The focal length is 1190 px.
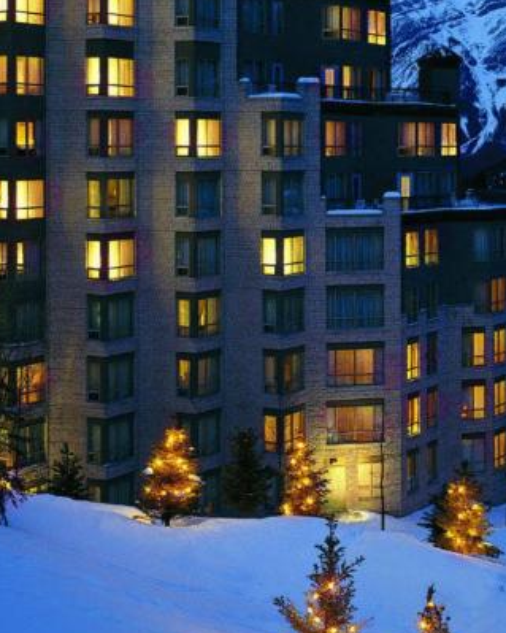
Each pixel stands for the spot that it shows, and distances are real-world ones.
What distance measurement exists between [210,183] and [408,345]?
37.2 ft

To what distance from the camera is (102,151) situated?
52365 millimetres

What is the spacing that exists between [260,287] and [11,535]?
72.7 ft

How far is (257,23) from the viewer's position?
56120 mm

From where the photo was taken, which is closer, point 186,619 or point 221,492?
point 186,619

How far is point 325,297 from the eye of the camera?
5217cm

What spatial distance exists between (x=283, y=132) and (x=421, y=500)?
57.5 ft

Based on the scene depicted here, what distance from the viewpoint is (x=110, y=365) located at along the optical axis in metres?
51.8

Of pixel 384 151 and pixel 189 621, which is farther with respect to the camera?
pixel 384 151

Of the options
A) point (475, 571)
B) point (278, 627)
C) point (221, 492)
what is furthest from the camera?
point (221, 492)

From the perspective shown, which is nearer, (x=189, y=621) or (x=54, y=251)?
(x=189, y=621)

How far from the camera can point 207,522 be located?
132 ft

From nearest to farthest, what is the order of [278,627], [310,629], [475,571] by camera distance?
[310,629] → [278,627] → [475,571]

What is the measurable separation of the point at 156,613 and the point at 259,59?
3593 cm

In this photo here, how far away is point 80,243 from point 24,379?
20.9 ft

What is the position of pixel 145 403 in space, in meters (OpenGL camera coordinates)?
(-4.75, -3.87, -52.81)

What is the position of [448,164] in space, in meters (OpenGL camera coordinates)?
(9.77, 7.61, -59.17)

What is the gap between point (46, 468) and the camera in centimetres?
5196

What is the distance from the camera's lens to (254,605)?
3202 cm

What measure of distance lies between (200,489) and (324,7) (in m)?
25.7

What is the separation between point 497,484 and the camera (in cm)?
5553

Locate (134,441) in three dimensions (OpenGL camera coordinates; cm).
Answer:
(-523, -555, -5276)

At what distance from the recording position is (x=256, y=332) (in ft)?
171
